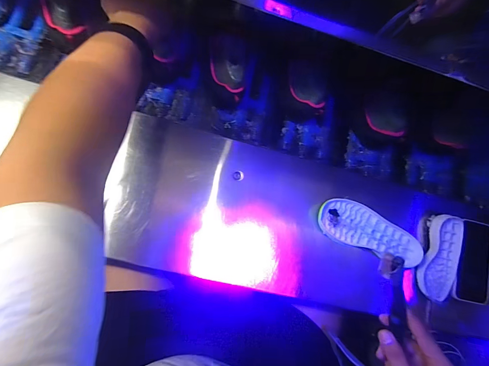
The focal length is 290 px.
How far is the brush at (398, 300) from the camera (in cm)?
35.7
